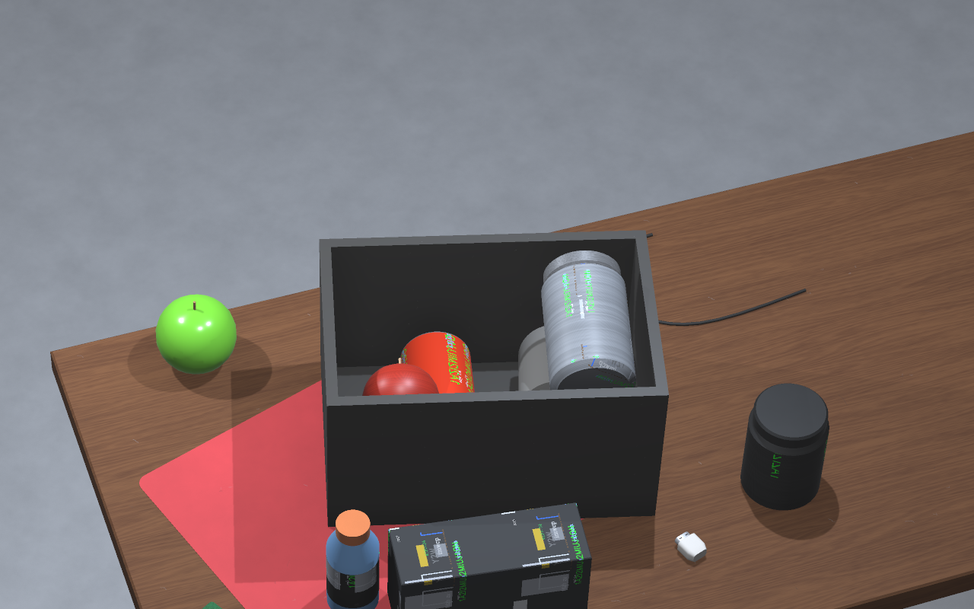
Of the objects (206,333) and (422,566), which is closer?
(422,566)

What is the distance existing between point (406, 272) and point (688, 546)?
1.182 feet

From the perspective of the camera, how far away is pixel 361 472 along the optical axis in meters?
2.792

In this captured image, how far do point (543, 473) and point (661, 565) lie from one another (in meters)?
0.138

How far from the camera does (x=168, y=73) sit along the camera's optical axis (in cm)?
422.6

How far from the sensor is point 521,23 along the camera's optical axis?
14.159ft

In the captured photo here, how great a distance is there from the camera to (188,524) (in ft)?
9.328

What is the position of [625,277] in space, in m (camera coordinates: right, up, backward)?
(0.128, 0.025, -2.907)

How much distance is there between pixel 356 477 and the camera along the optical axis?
2797 millimetres

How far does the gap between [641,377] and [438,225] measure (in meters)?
1.222

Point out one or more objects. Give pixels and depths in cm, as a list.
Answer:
- box [491, 562]: 270.8 cm
- jar [785, 447]: 280.8 cm

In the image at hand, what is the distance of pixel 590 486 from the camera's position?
2.830 meters

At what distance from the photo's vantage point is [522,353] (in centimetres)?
292.1

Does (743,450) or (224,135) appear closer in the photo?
(743,450)

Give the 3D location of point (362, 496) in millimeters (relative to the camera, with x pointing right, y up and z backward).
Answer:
(-112, -173, -2818)

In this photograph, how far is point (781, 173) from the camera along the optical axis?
4136 millimetres

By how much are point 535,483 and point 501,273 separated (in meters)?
0.205
